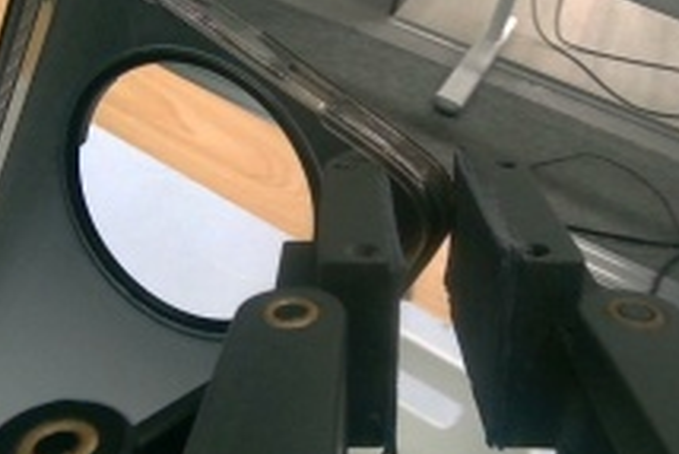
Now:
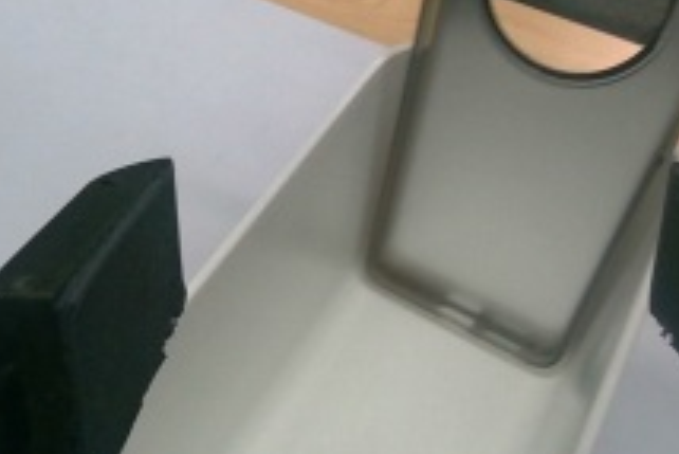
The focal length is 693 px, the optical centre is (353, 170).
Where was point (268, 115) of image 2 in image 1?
[198, 306]
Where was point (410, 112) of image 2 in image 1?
hidden
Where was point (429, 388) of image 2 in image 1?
out of view
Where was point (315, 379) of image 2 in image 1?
out of view
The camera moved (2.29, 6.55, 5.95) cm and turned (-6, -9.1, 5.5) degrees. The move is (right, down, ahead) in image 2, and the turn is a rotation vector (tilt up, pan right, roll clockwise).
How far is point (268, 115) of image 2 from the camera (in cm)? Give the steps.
Match in image 1: (198, 306)
Lens distortion: small
With the camera's turn undone = (198, 306) rotated by (6, 9.1, -5.5) degrees = (322, 238)
Parallax in y = 238 − 115 = 123 px
Pixels from centre = 238 − 170 = 68 px
Depth = (focal length × move down − pixels from centre × move ahead) / parallax = (693 × 6.55 − 68 × 5.95) / 123 = (4539.15 − 404.6) / 123 = 4134.55 / 123 = 33.6 cm
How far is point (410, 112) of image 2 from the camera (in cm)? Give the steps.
Match in image 1: hidden, so can't triangulate
Estimated depth ≈ 23.0 cm
